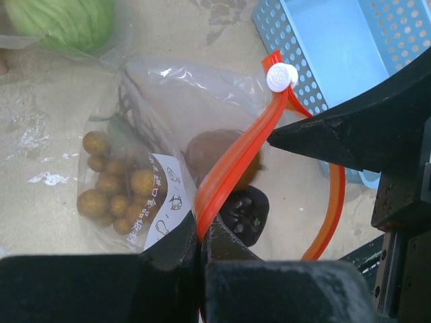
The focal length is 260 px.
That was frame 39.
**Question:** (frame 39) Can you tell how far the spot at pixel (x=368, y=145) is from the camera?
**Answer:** Roughly 6.0 inches.

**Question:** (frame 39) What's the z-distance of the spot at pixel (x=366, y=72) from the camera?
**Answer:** Roughly 16.6 inches.

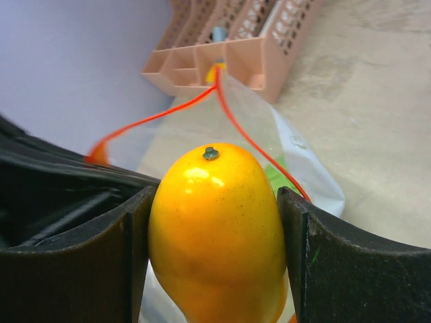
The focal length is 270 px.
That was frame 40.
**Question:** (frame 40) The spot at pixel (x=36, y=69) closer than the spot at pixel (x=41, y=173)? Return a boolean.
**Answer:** False

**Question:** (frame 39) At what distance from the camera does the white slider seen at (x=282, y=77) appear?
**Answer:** Roughly 5.6 inches.

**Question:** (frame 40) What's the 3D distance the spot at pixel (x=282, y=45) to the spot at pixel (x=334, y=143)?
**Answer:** Roughly 7.4 inches.

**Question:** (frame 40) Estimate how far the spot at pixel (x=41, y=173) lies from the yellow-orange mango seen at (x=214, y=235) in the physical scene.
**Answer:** Roughly 3.3 inches.

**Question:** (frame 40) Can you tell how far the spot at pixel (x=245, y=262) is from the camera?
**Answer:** Roughly 4.0 inches.

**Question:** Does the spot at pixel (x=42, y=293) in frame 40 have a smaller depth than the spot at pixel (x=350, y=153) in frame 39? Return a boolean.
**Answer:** True

